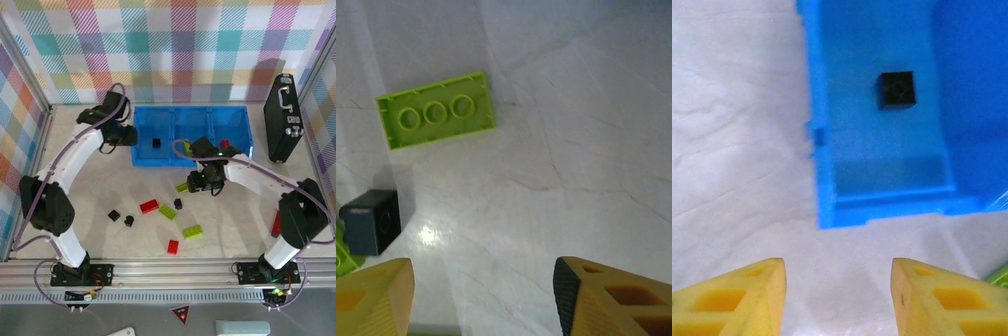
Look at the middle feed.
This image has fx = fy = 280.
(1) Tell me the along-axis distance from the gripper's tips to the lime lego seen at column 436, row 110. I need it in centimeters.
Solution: 9cm
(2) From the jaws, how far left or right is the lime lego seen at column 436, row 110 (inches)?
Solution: left by 1in
